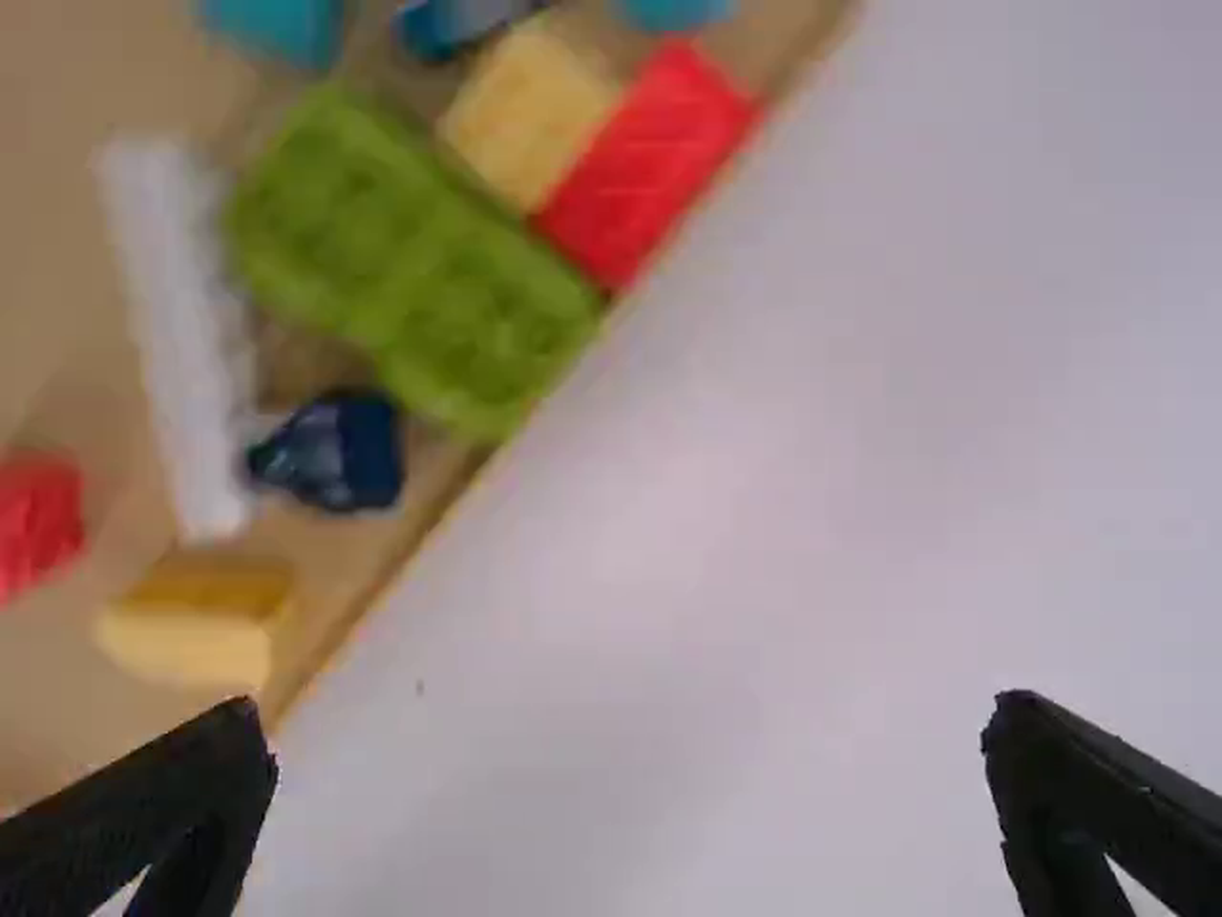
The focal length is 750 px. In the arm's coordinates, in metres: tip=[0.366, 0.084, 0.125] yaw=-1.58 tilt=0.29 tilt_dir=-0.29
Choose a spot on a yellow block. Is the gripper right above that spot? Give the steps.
Yellow block: at (531, 113)
Where the gripper would land: (591, 490)
Gap right in the image ≈ -0.015 m
Gap up in the image ≈ 0.108 m
Image right, in the arm's axes = (cos(yaw), sin(yaw)) = (cos(-1.58), sin(-1.58)) = (-0.009, -1.000)
Image up, in the arm's axes = (-sin(yaw), cos(yaw)) = (1.000, -0.009)
Move = gap right × image right + gap up × image up = -0.015 × (-0.009, -1.000) + 0.108 × (1.000, -0.009) = (0.108, 0.014) m
New position = tip + move = (0.366, 0.084) + (0.108, 0.014) = (0.474, 0.098) m
Length of the move = √(0.108² + 0.014²) = 0.109 m
Lined up (within 0.02 m)? 0.109 ≥ 0.02, so no
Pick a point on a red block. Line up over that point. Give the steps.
Red block: at (650, 161)
Where the gripper would land: (591, 490)
Gap right in the image ≈ 0.017 m
Gap up in the image ≈ 0.098 m
Image right, in the arm's axes = (cos(yaw), sin(yaw)) = (cos(-1.58), sin(-1.58)) = (-0.009, -1.000)
Image up, in the arm's axes = (-sin(yaw), cos(yaw)) = (1.000, -0.009)
Move = gap right × image right + gap up × image up = 0.017 × (-0.009, -1.000) + 0.098 × (1.000, -0.009) = (0.098, -0.018) m
New position = tip + move = (0.366, 0.084) + (0.098, -0.018) = (0.464, 0.066) m
Length of the move = √(0.098² + (-0.018)²) = 0.100 m
Already lined up (within 0.02 m)? 0.100 ≥ 0.02, so no
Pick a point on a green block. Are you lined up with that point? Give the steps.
Green block: at (411, 268)
Where the gripper would land: (591, 490)
Gap right in the image ≈ -0.049 m
Gap up in the image ≈ 0.068 m
Image right, in the arm's axes = (cos(yaw), sin(yaw)) = (cos(-1.58), sin(-1.58)) = (-0.009, -1.000)
Image up, in the arm's axes = (-sin(yaw), cos(yaw)) = (1.000, -0.009)
Move = gap right × image right + gap up × image up = -0.049 × (-0.009, -1.000) + 0.068 × (1.000, -0.009) = (0.068, 0.048) m
New position = tip + move = (0.366, 0.084) + (0.068, 0.048) = (0.434, 0.132) m
Length of the move = √(0.068² + 0.048²) = 0.083 m
Lined up (within 0.02 m)? 0.083 ≥ 0.02, so no
